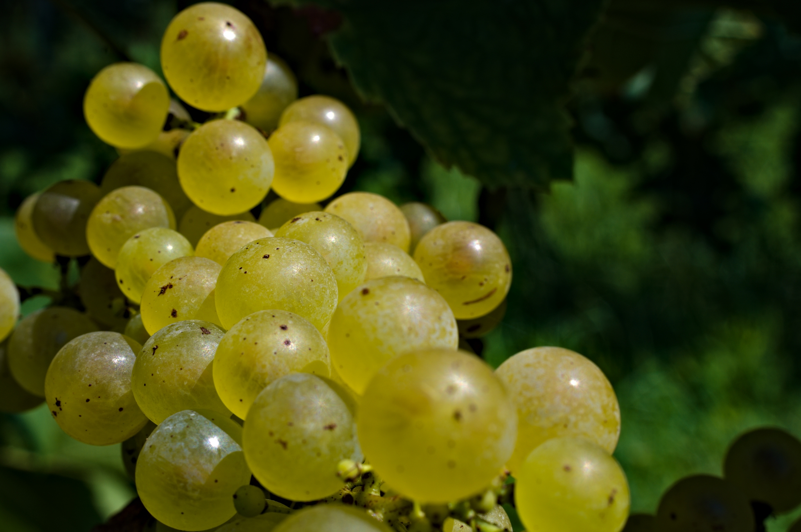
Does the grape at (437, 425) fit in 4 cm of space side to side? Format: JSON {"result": true}
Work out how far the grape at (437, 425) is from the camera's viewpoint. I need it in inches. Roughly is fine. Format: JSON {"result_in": 3}
